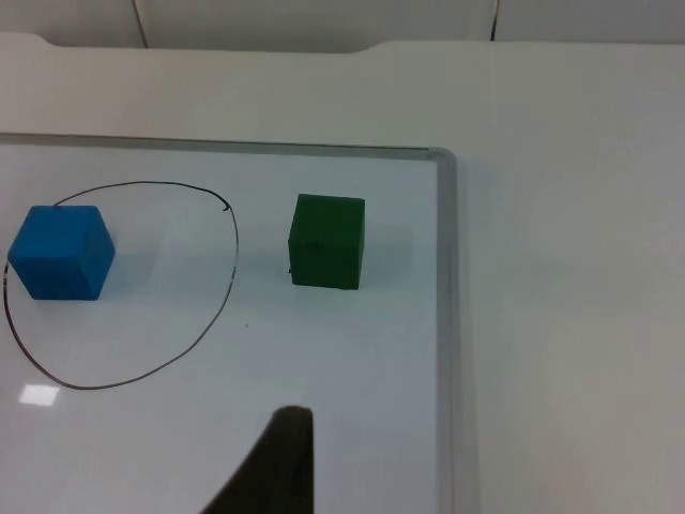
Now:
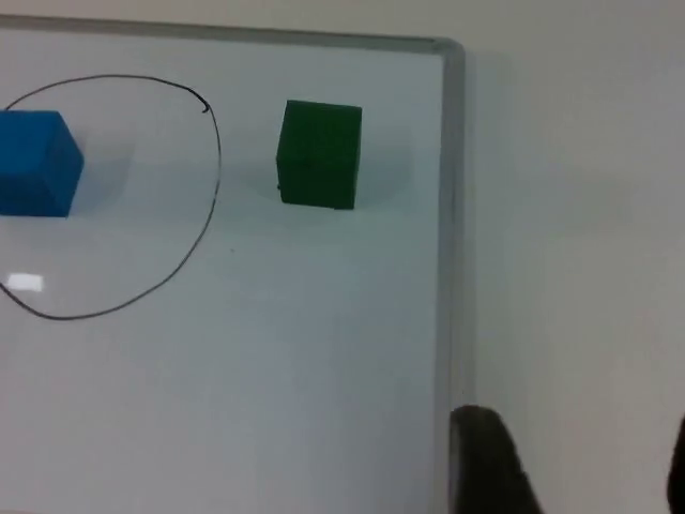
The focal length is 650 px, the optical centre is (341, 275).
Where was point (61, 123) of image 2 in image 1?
[98, 216]
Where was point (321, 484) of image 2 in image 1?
out of view
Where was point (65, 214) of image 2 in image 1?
[96, 297]
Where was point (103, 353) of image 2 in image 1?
[122, 421]
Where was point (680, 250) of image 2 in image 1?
[664, 324]
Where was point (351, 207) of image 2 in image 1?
[356, 287]
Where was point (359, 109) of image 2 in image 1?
[362, 201]
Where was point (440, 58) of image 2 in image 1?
[434, 163]
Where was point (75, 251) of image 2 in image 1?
[102, 329]
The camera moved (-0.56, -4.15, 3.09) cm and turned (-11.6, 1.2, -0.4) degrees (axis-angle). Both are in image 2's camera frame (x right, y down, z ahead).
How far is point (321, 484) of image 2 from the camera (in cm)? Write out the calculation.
In image 1: out of view, so can't triangulate
Estimated depth ≈ 35.6 cm
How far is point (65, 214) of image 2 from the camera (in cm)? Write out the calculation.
In image 1: (96, 297)
Lens distortion: small
With the camera's turn undone = (96, 297) rotated by (11.6, -1.2, 0.4) degrees = (77, 162)
Parallax in y = 162 - 214 = -52 px
Pixels from centre = 162 - 275 = -113 px
Depth = (focal length * move down - pixels from centre * move ahead) / parallax = (650 * (-4.15) - (-113) * 3.09) / (-52) = (-2697.5 - (-349.17)) / (-52) = -2348.33 / (-52) = 45.2 cm
